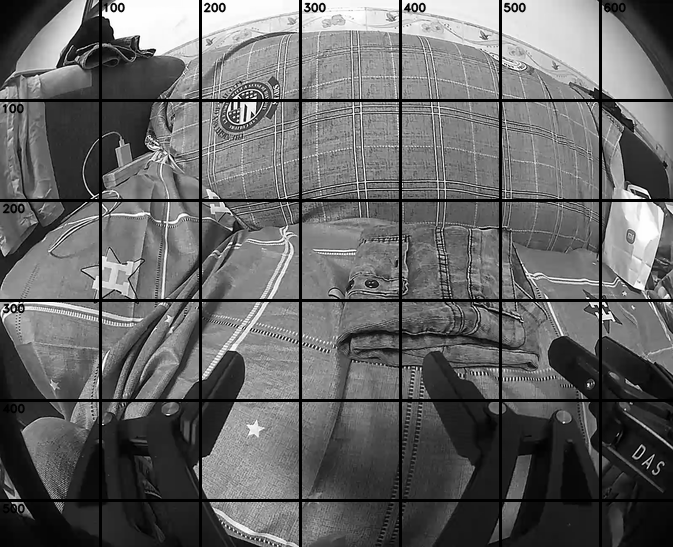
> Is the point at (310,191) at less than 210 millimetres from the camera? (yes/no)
No.
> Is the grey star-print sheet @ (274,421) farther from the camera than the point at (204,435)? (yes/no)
Yes.
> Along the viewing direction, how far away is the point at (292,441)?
192 millimetres.
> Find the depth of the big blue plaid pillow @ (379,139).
440 millimetres.
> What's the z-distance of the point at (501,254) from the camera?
292 millimetres.
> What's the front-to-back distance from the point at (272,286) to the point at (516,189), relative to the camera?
78 millimetres.
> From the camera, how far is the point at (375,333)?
230 millimetres.
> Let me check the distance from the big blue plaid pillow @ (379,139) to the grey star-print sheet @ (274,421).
486 millimetres.
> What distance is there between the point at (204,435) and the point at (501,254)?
360 millimetres.
